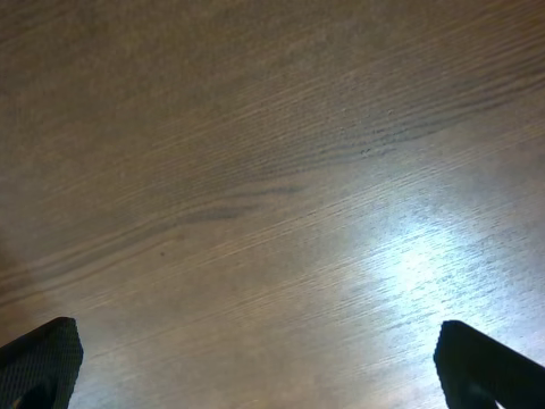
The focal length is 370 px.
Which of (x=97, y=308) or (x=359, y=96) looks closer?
(x=359, y=96)

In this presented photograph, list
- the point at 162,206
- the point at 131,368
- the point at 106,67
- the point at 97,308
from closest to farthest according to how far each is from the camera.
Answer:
the point at 106,67, the point at 162,206, the point at 97,308, the point at 131,368

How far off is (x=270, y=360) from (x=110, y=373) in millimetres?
142

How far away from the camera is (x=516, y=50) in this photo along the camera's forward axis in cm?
26.4

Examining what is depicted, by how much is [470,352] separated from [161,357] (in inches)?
11.46

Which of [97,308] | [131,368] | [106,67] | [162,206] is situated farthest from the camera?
[131,368]

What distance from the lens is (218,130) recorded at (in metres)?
0.262

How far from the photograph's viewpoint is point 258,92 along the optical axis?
10.10 inches

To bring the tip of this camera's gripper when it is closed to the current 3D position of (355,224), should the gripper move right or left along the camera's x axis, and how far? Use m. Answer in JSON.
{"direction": "right", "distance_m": 0.070}

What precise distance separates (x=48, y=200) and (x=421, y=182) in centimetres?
28.3

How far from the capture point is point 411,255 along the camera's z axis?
1.009 ft

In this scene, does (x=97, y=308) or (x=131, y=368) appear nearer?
(x=97, y=308)

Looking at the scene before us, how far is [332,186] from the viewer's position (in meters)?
0.283

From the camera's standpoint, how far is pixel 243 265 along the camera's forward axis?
29.6 centimetres

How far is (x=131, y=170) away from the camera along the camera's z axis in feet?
0.869

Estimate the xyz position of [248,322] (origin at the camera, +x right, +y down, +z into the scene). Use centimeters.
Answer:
(-2.1, 10.0, 31.4)

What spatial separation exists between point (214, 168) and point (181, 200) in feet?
0.115

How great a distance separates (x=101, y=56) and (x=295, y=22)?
5.18 inches

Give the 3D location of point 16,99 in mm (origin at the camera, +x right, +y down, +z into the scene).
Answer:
(-175, -72, 242)

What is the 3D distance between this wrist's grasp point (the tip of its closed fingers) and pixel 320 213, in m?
0.200

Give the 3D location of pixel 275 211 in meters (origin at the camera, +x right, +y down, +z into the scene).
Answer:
(0.002, 0.006, 0.285)

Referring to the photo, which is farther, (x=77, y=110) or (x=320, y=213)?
(x=320, y=213)

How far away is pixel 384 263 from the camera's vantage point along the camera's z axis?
0.308m

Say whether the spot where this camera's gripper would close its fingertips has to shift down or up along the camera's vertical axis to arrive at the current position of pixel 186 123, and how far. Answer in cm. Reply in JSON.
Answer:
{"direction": "up", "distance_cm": 9.2}

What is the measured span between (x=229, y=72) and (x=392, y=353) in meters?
0.278

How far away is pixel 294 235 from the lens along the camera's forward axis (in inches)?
11.51

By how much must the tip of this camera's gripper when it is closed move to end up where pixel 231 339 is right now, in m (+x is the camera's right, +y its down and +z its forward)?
(-0.032, 0.082, 0.223)
